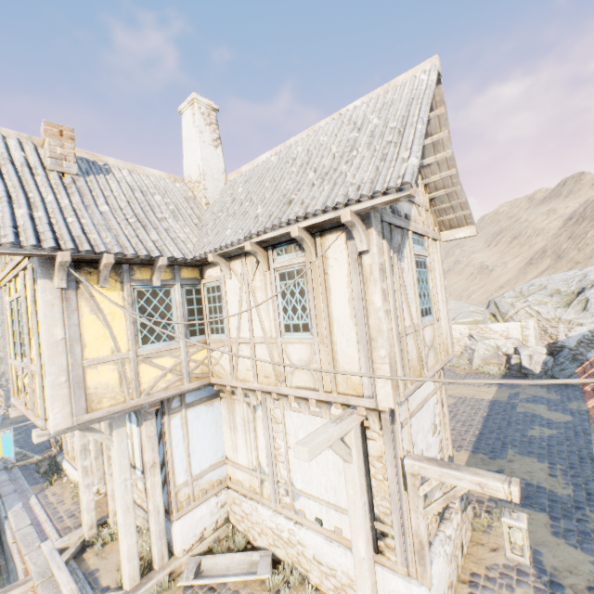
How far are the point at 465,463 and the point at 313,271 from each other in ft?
29.4

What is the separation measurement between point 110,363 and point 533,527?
392 inches

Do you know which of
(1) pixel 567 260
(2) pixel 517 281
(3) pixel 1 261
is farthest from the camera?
(2) pixel 517 281

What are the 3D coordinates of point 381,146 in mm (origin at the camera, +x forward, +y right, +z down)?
(4742, 1356, -2408)

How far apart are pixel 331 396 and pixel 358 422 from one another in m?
0.69

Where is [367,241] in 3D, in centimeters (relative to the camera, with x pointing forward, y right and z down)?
(448, 106, -83)

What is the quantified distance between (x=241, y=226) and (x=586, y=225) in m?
76.6

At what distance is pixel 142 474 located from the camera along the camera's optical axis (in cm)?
780

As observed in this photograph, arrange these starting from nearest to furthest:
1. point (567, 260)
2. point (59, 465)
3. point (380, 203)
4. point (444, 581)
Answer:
point (380, 203), point (444, 581), point (59, 465), point (567, 260)

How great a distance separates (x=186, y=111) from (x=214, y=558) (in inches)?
479

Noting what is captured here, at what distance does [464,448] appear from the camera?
10477 mm

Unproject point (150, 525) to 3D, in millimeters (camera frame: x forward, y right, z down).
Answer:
(6578, -3238, 5067)

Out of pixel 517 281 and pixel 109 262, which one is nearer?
pixel 109 262

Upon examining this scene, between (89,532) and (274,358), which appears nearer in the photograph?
(274,358)

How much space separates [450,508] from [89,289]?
8.59 m

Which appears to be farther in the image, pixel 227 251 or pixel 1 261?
pixel 1 261

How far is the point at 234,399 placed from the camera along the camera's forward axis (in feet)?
25.2

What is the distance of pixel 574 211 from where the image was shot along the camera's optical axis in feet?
236

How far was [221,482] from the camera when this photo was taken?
26.0ft

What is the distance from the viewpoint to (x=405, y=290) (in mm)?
5215

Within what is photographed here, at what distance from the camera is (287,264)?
18.0 feet

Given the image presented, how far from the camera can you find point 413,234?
5941 millimetres

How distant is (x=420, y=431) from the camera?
5797 millimetres
